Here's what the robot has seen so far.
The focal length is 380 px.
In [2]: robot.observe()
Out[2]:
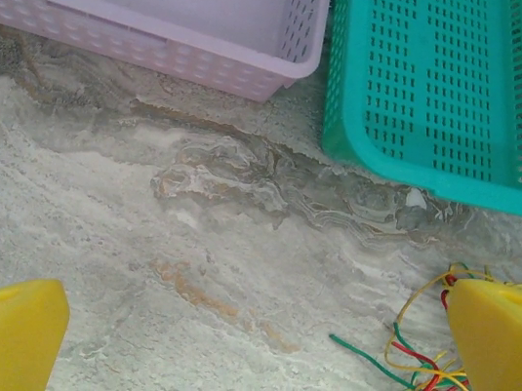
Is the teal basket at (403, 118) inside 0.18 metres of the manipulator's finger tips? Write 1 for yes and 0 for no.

0

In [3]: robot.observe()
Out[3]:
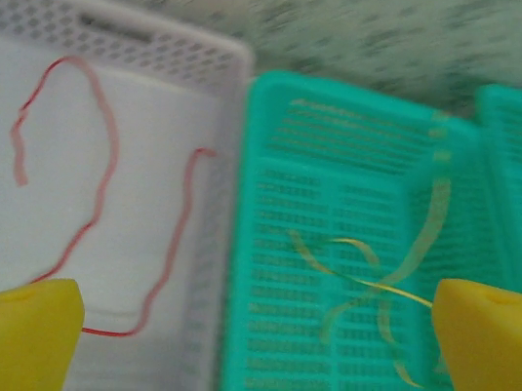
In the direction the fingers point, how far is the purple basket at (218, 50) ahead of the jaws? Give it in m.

approx. 0.306 metres

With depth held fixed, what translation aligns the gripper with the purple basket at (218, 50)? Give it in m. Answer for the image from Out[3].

left 0.037 metres, up 0.007 metres

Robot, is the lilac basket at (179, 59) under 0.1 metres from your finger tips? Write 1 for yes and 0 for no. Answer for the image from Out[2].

0

